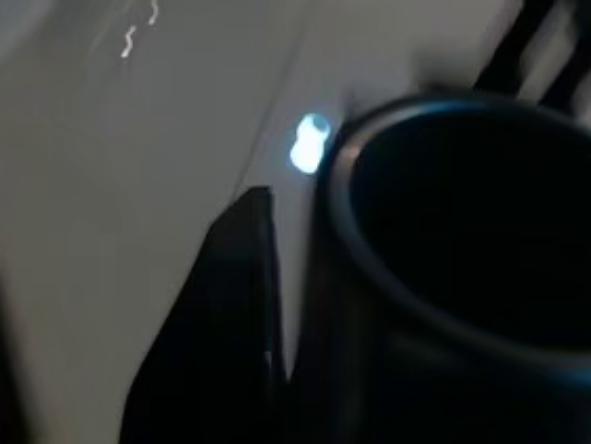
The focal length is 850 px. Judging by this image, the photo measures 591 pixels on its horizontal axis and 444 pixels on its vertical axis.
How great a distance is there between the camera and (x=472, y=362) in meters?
0.072

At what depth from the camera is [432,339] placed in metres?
0.072

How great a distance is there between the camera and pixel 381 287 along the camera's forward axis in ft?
0.238

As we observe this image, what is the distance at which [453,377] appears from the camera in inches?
2.89

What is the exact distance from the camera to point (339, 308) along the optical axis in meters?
0.076
